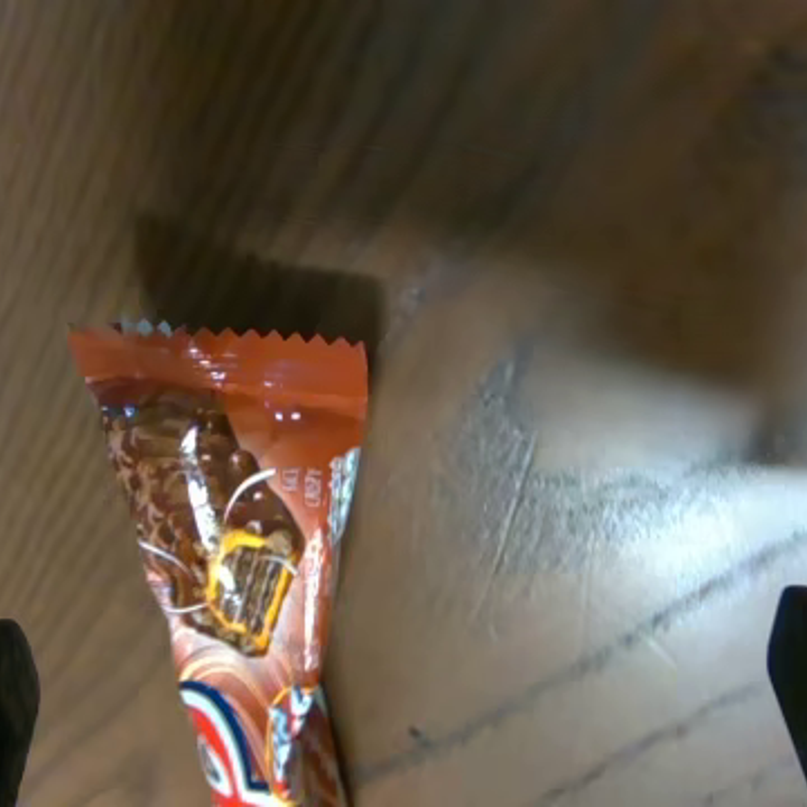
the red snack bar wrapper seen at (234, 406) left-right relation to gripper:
left
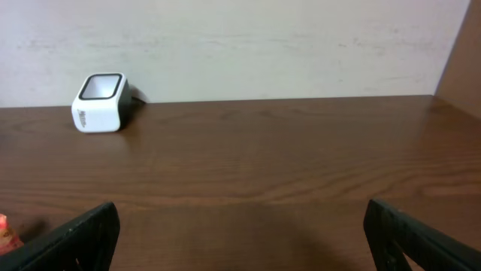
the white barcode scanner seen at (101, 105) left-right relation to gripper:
left
